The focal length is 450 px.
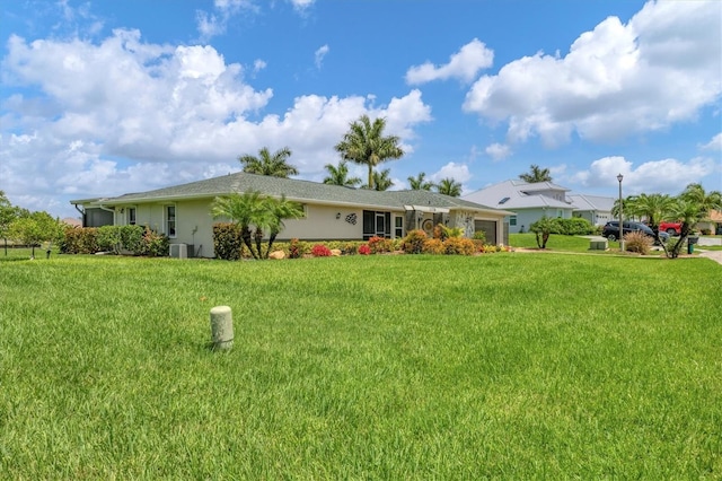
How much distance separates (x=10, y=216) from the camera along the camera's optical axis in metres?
20.0

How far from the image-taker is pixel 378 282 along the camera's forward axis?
36.7 ft

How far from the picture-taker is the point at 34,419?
3359mm

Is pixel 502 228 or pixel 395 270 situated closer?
pixel 395 270

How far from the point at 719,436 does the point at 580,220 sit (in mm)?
47033

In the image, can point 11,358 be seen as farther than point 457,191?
No

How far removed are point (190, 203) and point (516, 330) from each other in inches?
691

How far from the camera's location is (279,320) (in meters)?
7.16

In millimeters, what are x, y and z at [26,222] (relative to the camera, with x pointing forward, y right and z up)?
(17797, -13180, 689)

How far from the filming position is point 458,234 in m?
25.0

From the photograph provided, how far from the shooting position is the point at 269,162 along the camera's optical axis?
4534 cm

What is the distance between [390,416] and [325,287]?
680 cm

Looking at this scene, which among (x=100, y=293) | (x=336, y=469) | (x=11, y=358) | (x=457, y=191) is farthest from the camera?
(x=457, y=191)

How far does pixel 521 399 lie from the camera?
13.6ft

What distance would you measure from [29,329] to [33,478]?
3248mm

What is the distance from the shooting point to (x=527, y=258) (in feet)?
61.1

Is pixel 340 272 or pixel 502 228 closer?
pixel 340 272

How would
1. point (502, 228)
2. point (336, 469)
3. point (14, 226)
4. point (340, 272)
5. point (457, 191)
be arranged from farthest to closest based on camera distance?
point (457, 191), point (502, 228), point (14, 226), point (340, 272), point (336, 469)

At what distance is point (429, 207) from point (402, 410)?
25.2 meters

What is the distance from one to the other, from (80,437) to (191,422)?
2.37ft

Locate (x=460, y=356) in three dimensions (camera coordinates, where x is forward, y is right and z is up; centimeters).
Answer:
(544, 120, -139)

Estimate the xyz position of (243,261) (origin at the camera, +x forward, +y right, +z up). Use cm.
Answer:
(1652, -431, -76)

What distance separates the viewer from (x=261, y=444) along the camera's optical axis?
315cm
